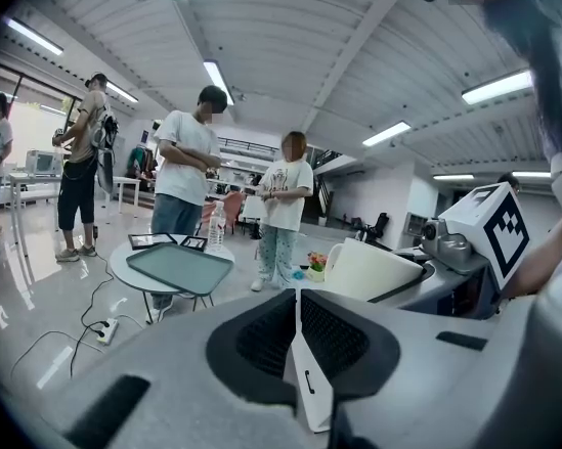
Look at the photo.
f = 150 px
1. How far back from the lens is the cup at pixel (x=371, y=269)?
about 0.11 m
2. Checking: how far is the point at (x=371, y=101) from my camera right now?
about 1.91 m
3. Which one is more distant from the lens: the point at (x=160, y=222) or the point at (x=368, y=200)?
the point at (x=368, y=200)
4. From this vantage point, how far off is the point at (x=272, y=207)?
about 1.38 m
5. Estimate the distance from the camera to the point at (x=274, y=296).
about 0.10 m
6. what's the real distance the point at (x=160, y=222) to the cup at pixel (x=371, y=269)
about 1.06 m
7. How far is the point at (x=244, y=267) from where the picture was taken?
about 2.02 m
8. the depth at the point at (x=371, y=240)?
about 4.56 m
